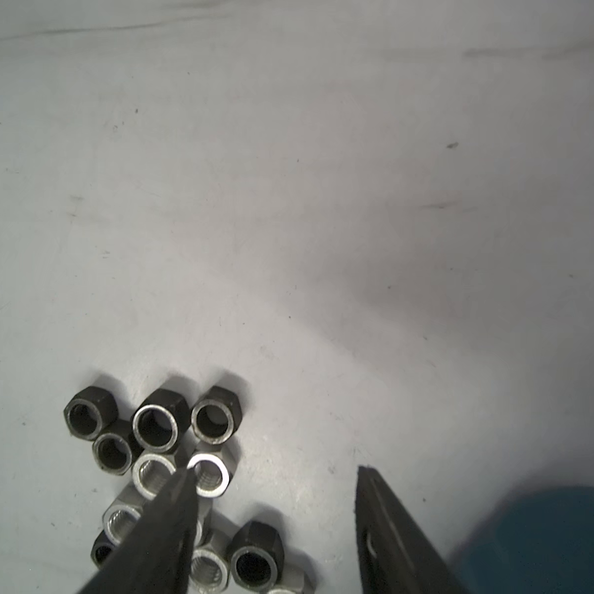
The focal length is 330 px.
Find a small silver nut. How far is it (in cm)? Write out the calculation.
Position in the image: (214, 461)
Edges: (208, 497), (213, 445)
Span in the image = sqrt((213 - 208)**2 + (497 - 445)**2) = 52 px
Actual span ~ 2.3 cm
Depth = focal length * actual span / span in the image = 330 * 2.3 / 52 = 14.6 cm
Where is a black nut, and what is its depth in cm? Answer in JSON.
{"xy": [91, 407], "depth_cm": 15.6}
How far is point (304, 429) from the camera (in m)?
0.155
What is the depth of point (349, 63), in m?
0.133
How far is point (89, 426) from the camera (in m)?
0.163
